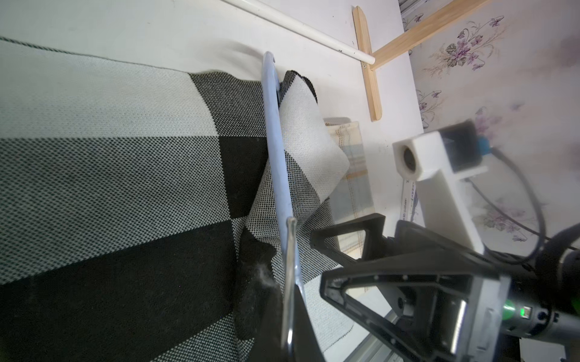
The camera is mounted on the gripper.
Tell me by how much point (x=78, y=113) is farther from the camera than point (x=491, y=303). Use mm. 26 mm.
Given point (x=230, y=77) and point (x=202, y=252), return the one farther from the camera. Point (x=230, y=77).
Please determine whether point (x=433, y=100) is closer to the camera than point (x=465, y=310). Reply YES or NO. NO.
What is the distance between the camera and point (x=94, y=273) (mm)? 127 mm.
